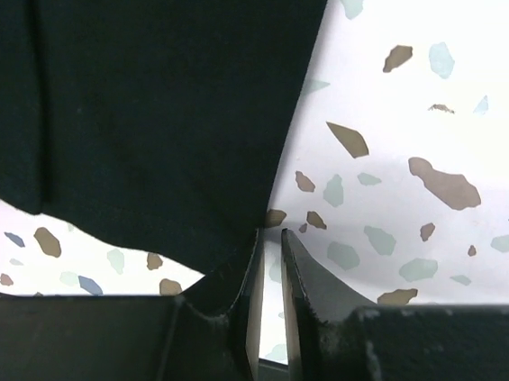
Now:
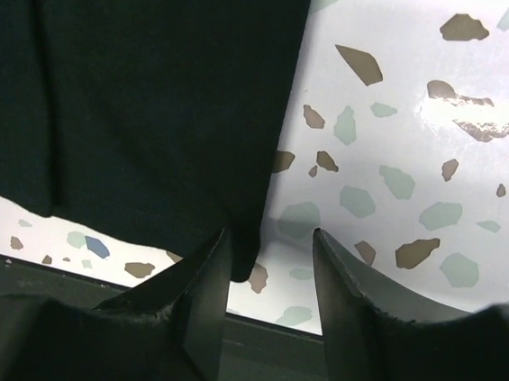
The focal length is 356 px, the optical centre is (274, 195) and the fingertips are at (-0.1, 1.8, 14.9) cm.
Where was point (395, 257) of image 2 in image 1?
[377, 303]
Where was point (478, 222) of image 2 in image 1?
[452, 276]
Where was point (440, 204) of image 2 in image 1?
[418, 260]
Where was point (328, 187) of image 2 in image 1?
[317, 242]
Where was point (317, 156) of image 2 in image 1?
[307, 215]
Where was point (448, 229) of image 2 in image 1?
[425, 281]
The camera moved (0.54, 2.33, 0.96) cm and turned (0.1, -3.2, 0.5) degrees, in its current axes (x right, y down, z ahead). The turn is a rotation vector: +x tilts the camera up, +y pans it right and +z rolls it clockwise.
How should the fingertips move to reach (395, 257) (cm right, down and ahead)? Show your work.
In image 1: (377, 303)
Lens distortion: small
Corrected for the turn = (377, 303) rotated by (-0.1, 3.2, -0.5) degrees = (400, 305)
Shift in y = 305 - 257 = 48 px
Pixels from centre = 305 - 195 = 110 px
Depth = (focal length * move down - pixels from centre * move ahead) / shift = (356 * 2.33 - 110 * 0.96) / 48 = (829.48 - 105.6) / 48 = 723.88 / 48 = 15.1 cm
Right of the camera = (x - centre x) * depth / focal length = (395 - 274) * 15.1 / 356 = 5.1 cm
Down from the camera = (y - centre y) * depth / focal length = (257 - 195) * 15.1 / 356 = 2.6 cm
From the fingertips = (right, down, depth) - fingertips = (5.1, 2.6, 15.1) - (-0.1, 1.8, 14.9) = (5.2, 0.8, 0.2) cm
Between the fingers? no
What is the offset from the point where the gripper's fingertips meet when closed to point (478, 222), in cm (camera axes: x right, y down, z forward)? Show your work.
In image 1: (452, 276)
Lens distortion: small
Corrected for the turn = (452, 276) rotated by (-0.1, 3.2, -0.5) degrees = (478, 277)
Shift in y = 277 - 222 = 55 px
Pixels from centre = 277 - 195 = 82 px
Depth = (focal length * move down - pixels from centre * move ahead) / shift = (356 * 2.33 - 82 * 0.96) / 55 = (829.48 - 78.72) / 55 = 750.76 / 55 = 13.7 cm
Right of the camera = (x - centre x) * depth / focal length = (478 - 274) * 13.7 / 356 = 7.9 cm
Down from the camera = (y - centre y) * depth / focal length = (222 - 195) * 13.7 / 356 = 1.0 cm
From the fingertips = (right, down, depth) - fingertips = (7.9, 1.0, 13.7) - (-0.1, 1.8, 14.9) = (8.0, -0.8, -1.2) cm
Between the fingers? no
